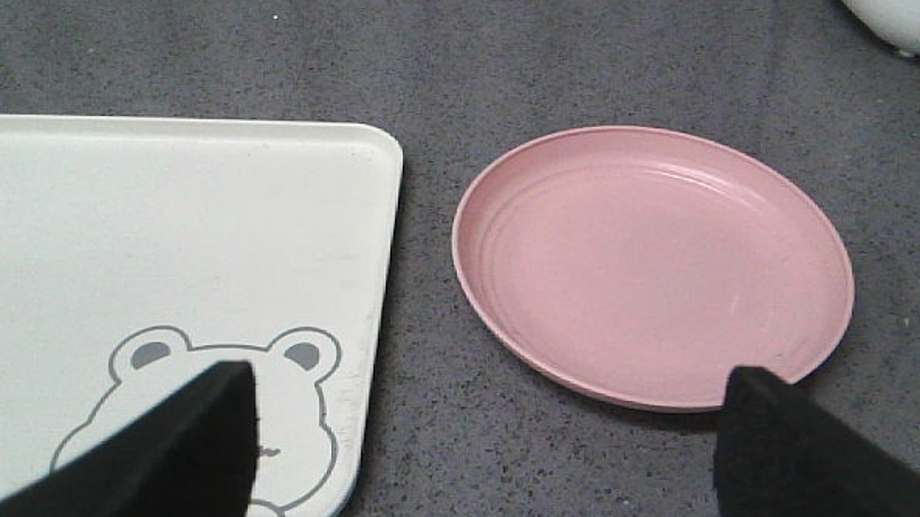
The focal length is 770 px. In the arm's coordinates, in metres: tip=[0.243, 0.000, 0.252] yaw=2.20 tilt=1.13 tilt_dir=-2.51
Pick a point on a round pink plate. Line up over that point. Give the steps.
Round pink plate: at (641, 260)
Where the gripper would land: below the picture
Gap right in the picture ≈ 0.082 m
Gap up in the picture ≈ 0.213 m
Picture right, in the arm's axes = (cos(yaw), sin(yaw)) = (cos(2.20), sin(2.20)) = (-0.589, 0.808)
Picture up, in the arm's axes = (-sin(yaw), cos(yaw)) = (-0.808, -0.589)
Move = gap right × picture right + gap up × picture up = 0.082 × (-0.589, 0.808) + 0.213 × (-0.808, -0.589) = (-0.220, -0.059) m
Target = tip + move = (0.243, 0.000) + (-0.220, -0.059) = (0.023, -0.059) m
Distance to move = √((-0.220)² + (-0.059)²) = 0.228 m
Lined up already (within 0.02 m)? 0.228 ≥ 0.02, so no
